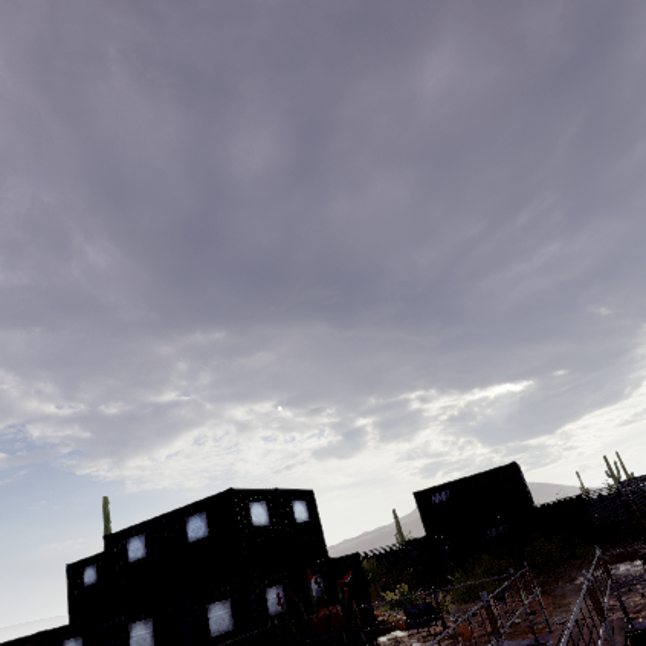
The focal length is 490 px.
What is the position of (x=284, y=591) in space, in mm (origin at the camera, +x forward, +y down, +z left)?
(14550, 8506, 1230)

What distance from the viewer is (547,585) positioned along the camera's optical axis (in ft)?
56.0

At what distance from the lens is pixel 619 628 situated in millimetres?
8584

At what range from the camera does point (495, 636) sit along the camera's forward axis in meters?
6.71

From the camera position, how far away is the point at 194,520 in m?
14.9

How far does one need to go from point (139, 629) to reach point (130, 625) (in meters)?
0.37

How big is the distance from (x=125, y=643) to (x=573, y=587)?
42.5 feet

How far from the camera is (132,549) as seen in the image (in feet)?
52.2

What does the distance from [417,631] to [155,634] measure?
7380 mm

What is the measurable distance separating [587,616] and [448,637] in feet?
10.3

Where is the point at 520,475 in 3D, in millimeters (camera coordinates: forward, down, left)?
(26263, 8517, -10757)

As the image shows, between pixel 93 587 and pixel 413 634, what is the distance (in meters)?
14.3

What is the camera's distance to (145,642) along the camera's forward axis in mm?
11462

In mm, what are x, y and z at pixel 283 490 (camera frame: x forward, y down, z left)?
(16890, 6076, 1454)

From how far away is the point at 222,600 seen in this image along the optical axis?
12.4 m

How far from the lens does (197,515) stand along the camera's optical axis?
14.9m

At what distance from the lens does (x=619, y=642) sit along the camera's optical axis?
775cm
